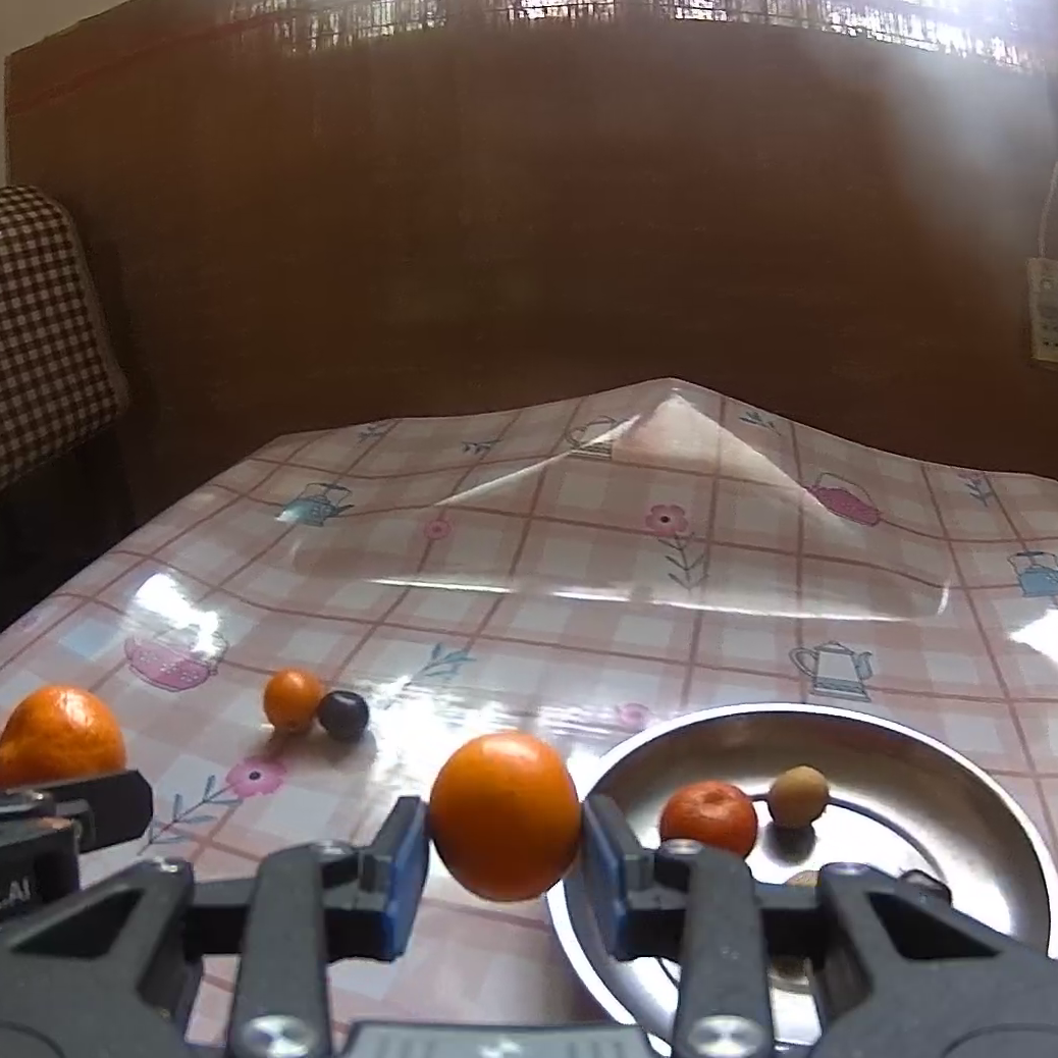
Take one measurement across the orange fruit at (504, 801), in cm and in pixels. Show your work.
Actual span ≈ 3.2 cm
Edges: (504, 733), (504, 901)
Span in the image = 901 − 733 = 168 px
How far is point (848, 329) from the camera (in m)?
0.850
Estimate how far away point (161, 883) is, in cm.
8.2
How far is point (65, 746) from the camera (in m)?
0.184
